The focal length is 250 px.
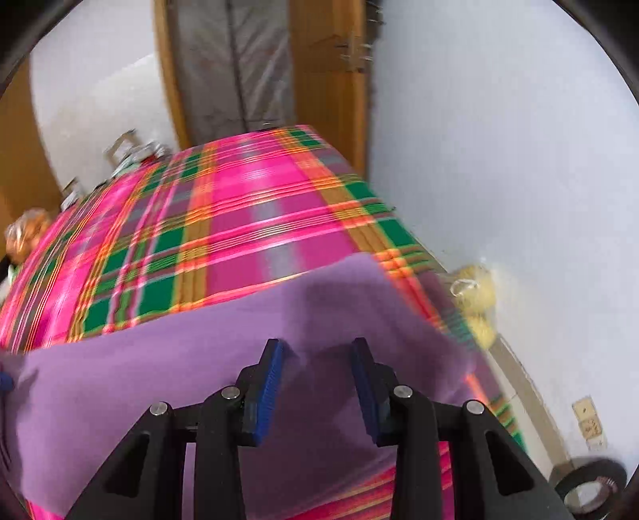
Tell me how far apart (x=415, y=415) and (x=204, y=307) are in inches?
5.41

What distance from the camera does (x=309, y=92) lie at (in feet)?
3.906

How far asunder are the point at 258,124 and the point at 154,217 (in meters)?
1.643

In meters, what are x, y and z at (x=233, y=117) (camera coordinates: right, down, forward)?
(-0.602, -1.033, 1.470)

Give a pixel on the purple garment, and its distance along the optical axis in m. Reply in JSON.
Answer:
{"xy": [159, 368], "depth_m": 0.117}

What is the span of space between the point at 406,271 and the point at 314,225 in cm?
9.2

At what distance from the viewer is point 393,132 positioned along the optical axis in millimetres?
1011

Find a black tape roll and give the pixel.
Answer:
[591, 484]

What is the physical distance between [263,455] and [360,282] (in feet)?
0.383

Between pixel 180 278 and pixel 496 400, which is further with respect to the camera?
pixel 180 278

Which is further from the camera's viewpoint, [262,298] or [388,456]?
[262,298]

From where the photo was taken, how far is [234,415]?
6.4cm

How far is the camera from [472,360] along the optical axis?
0.122 meters

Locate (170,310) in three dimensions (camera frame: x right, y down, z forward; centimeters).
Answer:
(-11.4, 3.7, 16.1)

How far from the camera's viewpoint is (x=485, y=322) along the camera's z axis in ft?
2.282

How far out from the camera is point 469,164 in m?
0.680

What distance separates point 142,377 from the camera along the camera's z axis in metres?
0.111

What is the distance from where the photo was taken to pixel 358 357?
0.099 m

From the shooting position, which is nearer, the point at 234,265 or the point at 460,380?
the point at 460,380
